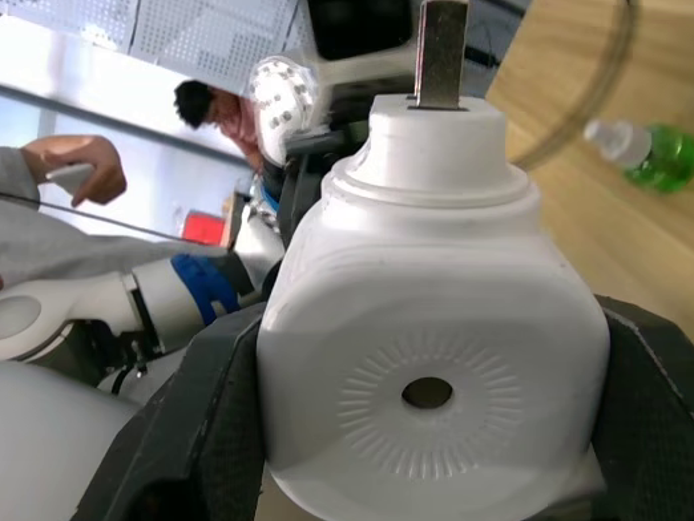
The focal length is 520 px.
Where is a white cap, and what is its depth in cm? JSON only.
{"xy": [624, 141], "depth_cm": 33.8}
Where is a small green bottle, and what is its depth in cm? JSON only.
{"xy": [660, 157], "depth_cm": 34.3}
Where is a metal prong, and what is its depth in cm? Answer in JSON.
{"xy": [440, 24], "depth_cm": 8.0}
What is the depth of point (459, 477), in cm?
9.1
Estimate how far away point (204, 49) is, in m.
1.450
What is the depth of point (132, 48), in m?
1.420
